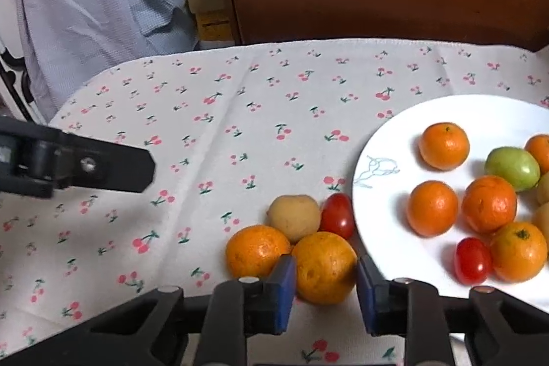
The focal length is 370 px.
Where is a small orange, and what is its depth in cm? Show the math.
Location: (432, 209)
Edges: (432, 180), (432, 236)
Span in the image = 236 - 180 = 56 px
Actual span ≈ 2.9 cm
Distance from the camera = focal length · actual span / span in the image = 370 · 2.9 / 56 = 19.2 cm
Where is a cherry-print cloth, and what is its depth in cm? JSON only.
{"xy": [239, 128], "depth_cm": 28.3}
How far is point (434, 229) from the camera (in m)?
0.182
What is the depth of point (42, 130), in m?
0.090
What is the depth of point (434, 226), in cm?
18.1
